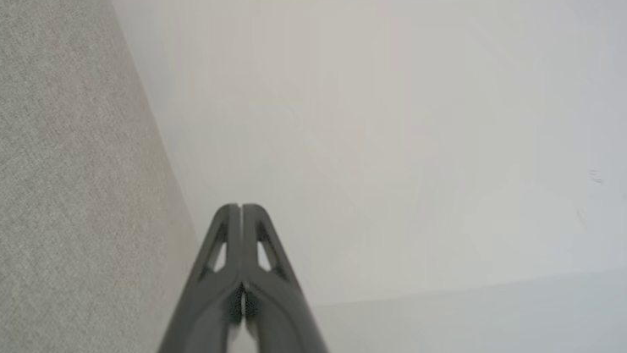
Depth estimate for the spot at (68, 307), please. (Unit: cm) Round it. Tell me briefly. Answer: 22 cm or so.
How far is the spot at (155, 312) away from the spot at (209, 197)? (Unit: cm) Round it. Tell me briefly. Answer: Best guess: 36 cm.
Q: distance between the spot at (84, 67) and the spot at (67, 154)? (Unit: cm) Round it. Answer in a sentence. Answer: I'd say 8 cm.
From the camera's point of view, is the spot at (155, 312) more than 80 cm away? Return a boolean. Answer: false
